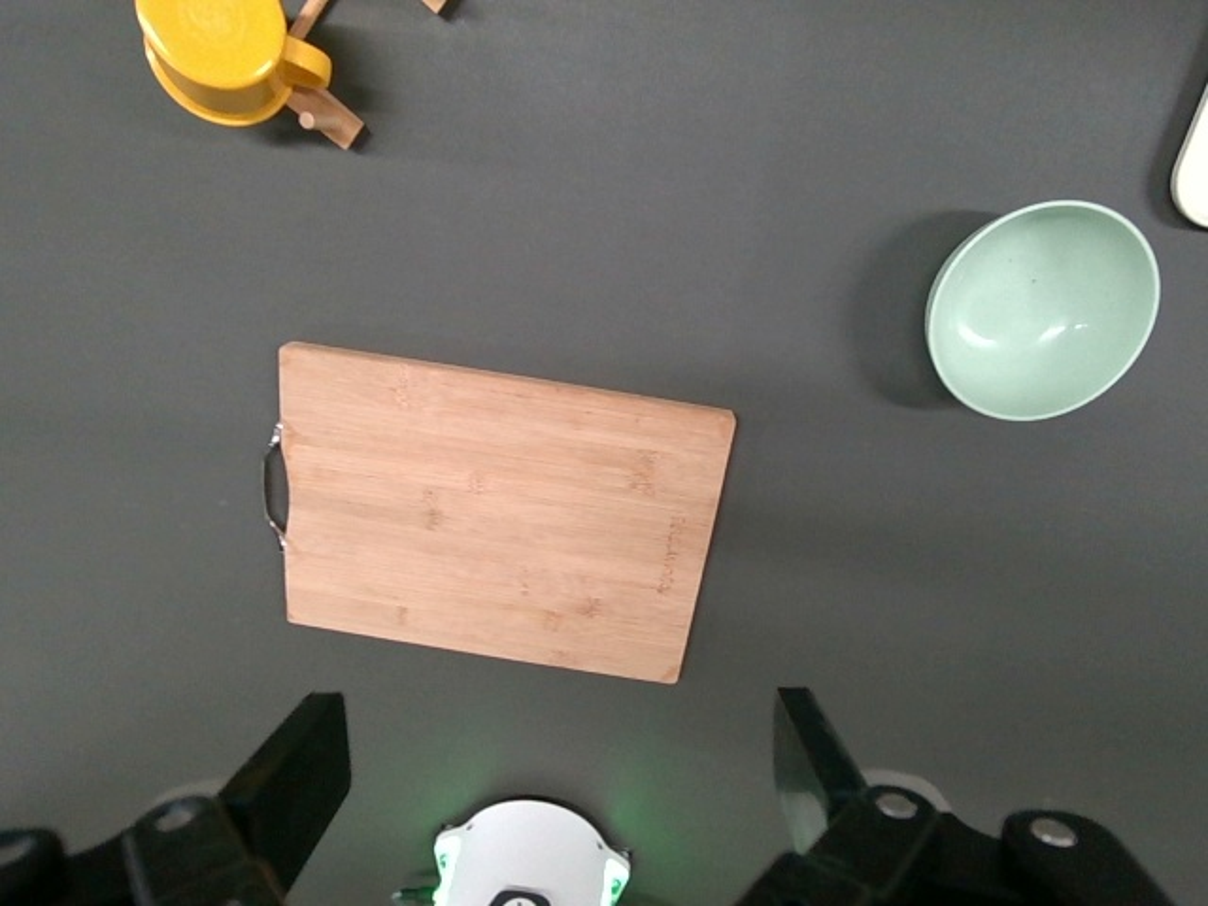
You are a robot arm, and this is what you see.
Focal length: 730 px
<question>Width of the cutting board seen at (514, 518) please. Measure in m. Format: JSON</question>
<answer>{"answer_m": 0.324}</answer>
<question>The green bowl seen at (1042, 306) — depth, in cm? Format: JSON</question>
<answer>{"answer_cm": 48.2}</answer>
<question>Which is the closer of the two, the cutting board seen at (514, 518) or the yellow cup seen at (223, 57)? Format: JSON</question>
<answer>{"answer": "yellow cup"}</answer>
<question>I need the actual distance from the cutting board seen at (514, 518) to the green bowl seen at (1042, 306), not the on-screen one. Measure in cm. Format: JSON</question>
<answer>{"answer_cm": 39.6}</answer>
